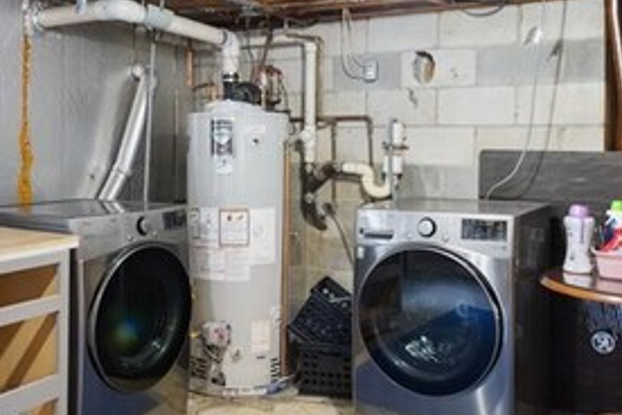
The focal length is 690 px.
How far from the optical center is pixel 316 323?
3.56m

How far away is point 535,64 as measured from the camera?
3.40m

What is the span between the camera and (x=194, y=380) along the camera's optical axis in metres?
3.51

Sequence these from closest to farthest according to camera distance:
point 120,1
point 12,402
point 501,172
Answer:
point 12,402, point 120,1, point 501,172

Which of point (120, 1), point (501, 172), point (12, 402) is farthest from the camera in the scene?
point (501, 172)

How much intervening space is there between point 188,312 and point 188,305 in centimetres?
3

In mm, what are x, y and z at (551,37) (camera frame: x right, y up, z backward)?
(1153, 831, -3354)

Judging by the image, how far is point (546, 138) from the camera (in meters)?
3.41

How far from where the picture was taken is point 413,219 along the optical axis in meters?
2.83

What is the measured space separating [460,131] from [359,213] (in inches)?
37.8

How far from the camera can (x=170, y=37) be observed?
159 inches

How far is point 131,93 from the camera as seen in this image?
150 inches

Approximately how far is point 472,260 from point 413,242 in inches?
9.3

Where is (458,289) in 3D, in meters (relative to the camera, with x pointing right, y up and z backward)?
(0.59, -0.32, -2.89)

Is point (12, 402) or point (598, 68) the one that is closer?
point (12, 402)

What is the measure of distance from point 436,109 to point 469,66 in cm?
28

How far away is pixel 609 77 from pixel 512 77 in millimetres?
432

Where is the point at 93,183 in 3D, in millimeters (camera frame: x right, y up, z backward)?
(-1162, 134, -3640)

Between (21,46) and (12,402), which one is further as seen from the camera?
(21,46)

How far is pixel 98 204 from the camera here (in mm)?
3149

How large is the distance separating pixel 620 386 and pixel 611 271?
35.0 inches

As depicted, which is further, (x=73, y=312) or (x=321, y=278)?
(x=321, y=278)

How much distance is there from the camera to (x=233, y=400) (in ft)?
11.2
